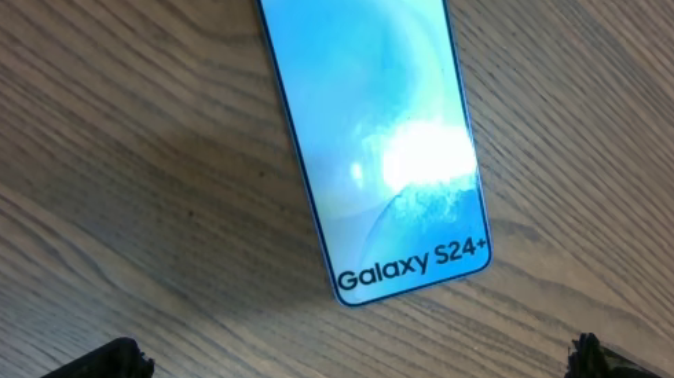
How far does the point at (506, 316) lie from the point of view of this shot? From where the picture was taken, the point at (506, 316) is about 22.1cm away.
Could you estimate how far the point at (535, 243) is from the camera? Measured from the camera, the point at (535, 243) is 21.7cm away.
Find the distance between the point at (644, 312) and the camera. In this image, the depth of the point at (644, 312) is roughly 22.9cm.
Say the depth of the point at (322, 79). The point at (322, 79) sits 18.7cm from the camera.
Depth of the point at (224, 2) from the viewer? Looking through the camera, the point at (224, 2) is about 18.8cm away.
What depth would a depth sensor at the camera report for the point at (227, 158)? The point at (227, 158) lies at roughly 19.7cm from the camera.
If I'm looking through this camera, how far away is the point at (356, 28)? Seen from the camera, the point at (356, 28) lies at a depth of 18.5cm.
